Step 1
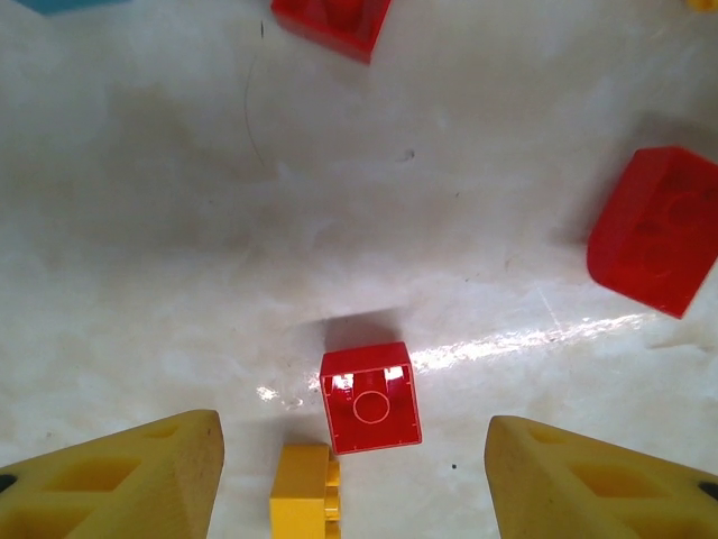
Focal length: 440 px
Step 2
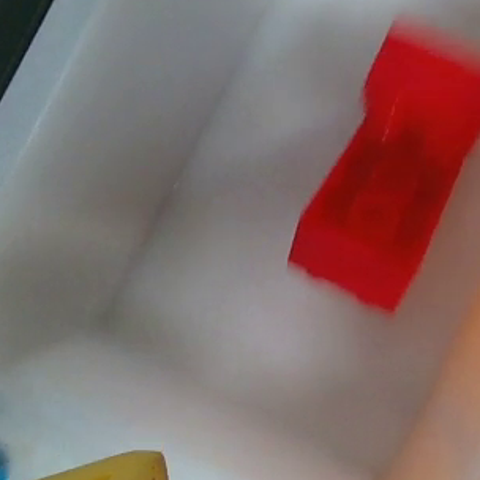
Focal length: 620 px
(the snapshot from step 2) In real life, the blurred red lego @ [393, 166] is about 6.9 cm long.
